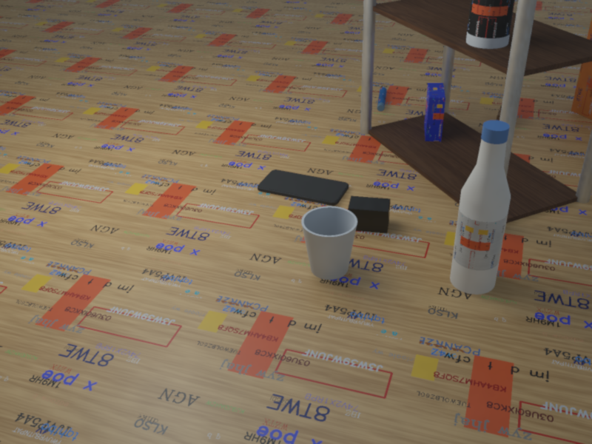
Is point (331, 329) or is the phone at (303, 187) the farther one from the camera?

phone at (303, 187)

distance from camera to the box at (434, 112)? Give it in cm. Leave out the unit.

118.5

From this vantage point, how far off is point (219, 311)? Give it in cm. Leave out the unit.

84.2

